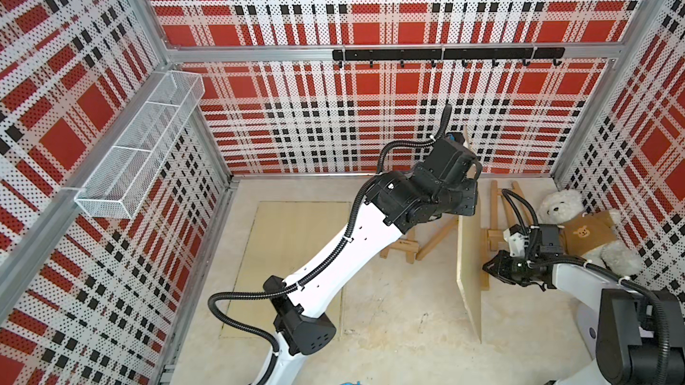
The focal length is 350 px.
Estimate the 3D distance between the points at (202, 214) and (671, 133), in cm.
129.7
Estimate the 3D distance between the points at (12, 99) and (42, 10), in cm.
17.6
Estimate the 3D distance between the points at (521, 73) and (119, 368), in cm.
123.4
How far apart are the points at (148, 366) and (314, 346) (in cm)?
59.7
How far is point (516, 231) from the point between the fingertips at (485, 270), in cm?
13.9
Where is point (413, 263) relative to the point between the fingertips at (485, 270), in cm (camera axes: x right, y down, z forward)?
-18.6, -0.9, 6.7
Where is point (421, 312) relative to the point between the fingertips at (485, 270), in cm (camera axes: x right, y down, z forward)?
-17.5, 10.7, -2.3
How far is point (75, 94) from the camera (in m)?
0.655
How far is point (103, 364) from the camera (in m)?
0.713
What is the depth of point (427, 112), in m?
1.102
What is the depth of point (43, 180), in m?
0.596
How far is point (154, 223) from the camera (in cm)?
88.1
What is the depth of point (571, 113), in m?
1.086
